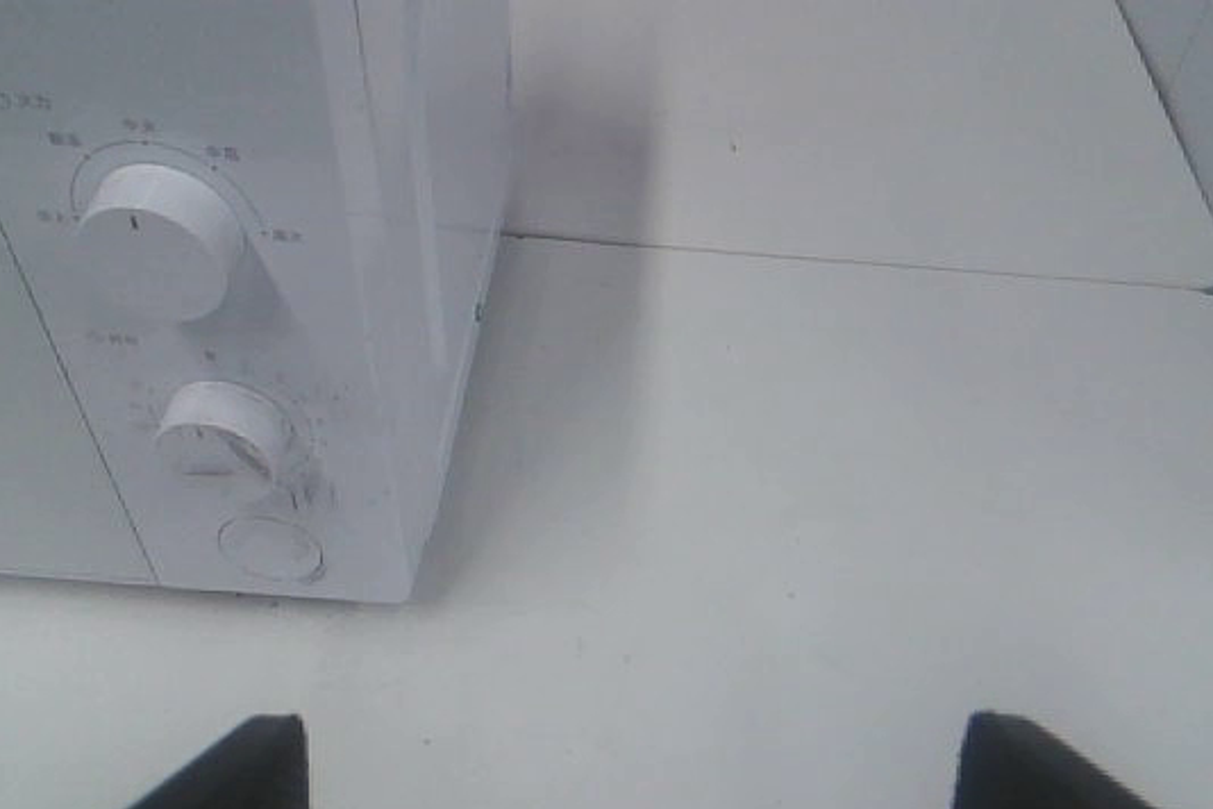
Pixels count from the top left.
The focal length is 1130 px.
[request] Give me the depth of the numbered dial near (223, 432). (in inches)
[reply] 13.0 inches
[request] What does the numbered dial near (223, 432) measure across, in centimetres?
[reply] 3.1 centimetres
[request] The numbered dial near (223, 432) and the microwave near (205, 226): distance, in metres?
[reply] 0.071 metres
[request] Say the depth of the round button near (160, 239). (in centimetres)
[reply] 27.8 centimetres
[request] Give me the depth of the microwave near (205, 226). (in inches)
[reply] 11.0 inches
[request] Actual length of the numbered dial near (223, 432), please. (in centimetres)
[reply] 4.4 centimetres
